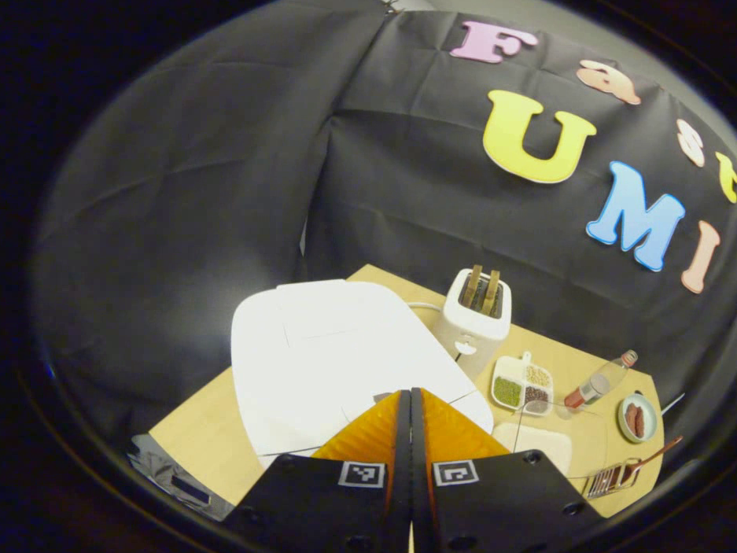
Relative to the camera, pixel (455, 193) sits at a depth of seventy-four centimetres.
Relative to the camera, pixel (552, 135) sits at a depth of fifty-one centimetres.
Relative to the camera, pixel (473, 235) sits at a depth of seventy-eight centimetres.
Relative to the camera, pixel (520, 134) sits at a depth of fifty-six centimetres.
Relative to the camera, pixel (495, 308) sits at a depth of forty-eight centimetres.
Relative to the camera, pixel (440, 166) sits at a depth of seventy-two centimetres.
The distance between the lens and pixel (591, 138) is forty-three centimetres.
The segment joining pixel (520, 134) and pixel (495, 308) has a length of sixty-three centimetres.
